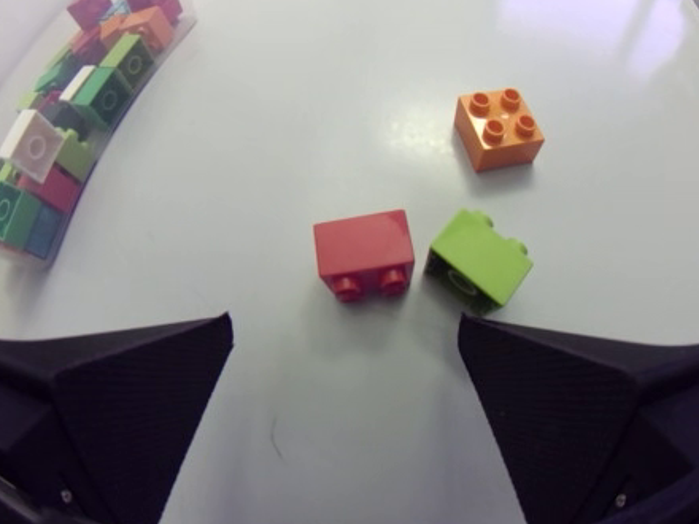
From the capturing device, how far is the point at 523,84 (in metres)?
0.166

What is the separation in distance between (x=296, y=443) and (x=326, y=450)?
1.2 cm

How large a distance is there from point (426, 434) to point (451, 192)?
0.102m

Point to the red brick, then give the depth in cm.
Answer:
(366,254), 11.7 cm

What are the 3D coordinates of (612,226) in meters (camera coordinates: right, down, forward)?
(0.126, -0.014, 0.138)

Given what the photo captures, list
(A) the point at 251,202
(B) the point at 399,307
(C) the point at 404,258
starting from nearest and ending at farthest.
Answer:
(C) the point at 404,258 → (B) the point at 399,307 → (A) the point at 251,202

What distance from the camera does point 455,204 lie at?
0.152m

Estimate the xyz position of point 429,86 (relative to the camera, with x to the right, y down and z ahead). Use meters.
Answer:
(0.043, -0.093, 0.172)

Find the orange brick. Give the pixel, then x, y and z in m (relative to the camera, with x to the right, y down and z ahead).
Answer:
(501, 129), at (0.065, -0.055, 0.136)

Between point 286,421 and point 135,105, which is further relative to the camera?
point 135,105

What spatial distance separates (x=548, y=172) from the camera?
0.493 ft

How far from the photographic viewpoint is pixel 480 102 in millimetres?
144

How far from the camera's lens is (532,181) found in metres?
0.150

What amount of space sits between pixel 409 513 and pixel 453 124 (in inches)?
6.96

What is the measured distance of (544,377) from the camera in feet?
0.212

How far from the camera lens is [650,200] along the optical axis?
138 mm

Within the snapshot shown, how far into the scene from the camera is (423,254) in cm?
14.7

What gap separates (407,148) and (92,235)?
0.183 meters

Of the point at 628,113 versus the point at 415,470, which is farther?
the point at 628,113
